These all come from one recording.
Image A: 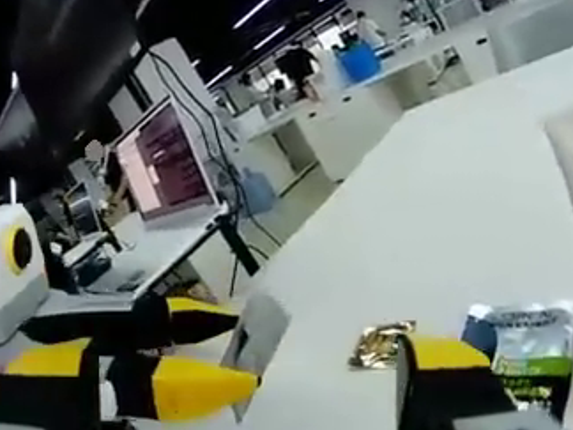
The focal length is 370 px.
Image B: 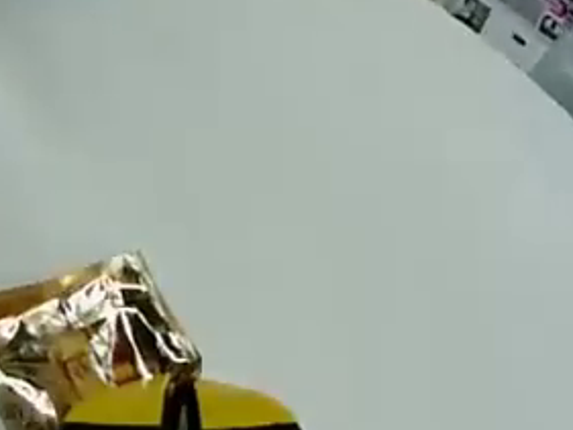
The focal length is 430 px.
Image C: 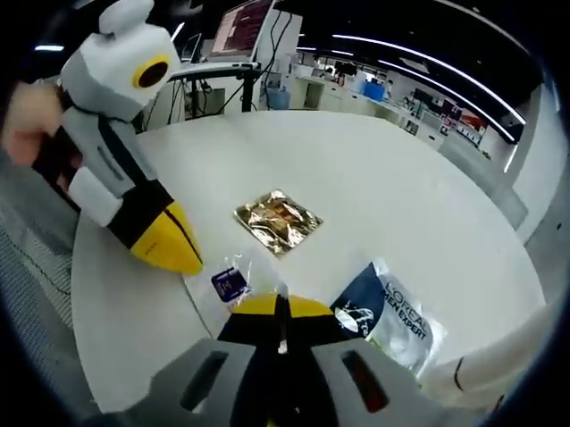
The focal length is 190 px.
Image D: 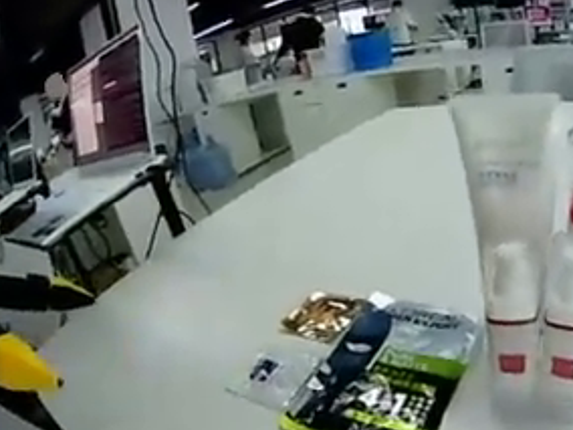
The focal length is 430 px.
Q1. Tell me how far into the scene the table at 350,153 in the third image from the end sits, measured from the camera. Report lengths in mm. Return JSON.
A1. {"estimate_mm": 248}

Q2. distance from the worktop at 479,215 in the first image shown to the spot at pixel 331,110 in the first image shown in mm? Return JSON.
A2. {"estimate_mm": 2571}

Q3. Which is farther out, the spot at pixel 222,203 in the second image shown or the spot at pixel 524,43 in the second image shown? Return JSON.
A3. {"estimate": "spot at pixel 524,43 in the second image shown"}

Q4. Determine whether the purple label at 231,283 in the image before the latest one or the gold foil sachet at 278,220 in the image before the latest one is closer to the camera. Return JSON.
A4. {"estimate": "purple label"}

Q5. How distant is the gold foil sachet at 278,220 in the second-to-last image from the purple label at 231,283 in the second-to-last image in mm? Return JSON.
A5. {"estimate_mm": 76}

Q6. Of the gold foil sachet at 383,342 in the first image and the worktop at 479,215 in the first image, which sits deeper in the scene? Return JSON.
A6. {"estimate": "worktop"}

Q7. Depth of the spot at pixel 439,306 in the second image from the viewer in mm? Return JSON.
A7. {"estimate_mm": 195}

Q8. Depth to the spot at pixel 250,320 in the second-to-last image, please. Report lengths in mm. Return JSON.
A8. {"estimate_mm": 76}

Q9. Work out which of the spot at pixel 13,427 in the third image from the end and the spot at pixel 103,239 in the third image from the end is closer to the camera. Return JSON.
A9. {"estimate": "spot at pixel 13,427 in the third image from the end"}

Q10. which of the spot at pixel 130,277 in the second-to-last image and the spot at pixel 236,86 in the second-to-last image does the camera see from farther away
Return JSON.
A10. {"estimate": "spot at pixel 236,86 in the second-to-last image"}

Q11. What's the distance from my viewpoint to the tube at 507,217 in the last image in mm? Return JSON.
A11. {"estimate_mm": 213}

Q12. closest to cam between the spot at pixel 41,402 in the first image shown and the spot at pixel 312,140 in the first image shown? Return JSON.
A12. {"estimate": "spot at pixel 41,402 in the first image shown"}

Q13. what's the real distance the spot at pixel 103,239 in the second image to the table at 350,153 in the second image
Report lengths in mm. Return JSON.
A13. {"estimate_mm": 153}

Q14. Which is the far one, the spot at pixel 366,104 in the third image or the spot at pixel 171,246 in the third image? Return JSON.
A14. {"estimate": "spot at pixel 366,104 in the third image"}

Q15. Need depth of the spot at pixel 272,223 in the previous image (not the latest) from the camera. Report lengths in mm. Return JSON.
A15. {"estimate_mm": 173}

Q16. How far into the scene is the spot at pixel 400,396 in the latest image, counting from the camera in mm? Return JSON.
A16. {"estimate_mm": 264}

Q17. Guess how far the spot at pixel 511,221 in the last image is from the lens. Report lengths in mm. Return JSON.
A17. {"estimate_mm": 212}

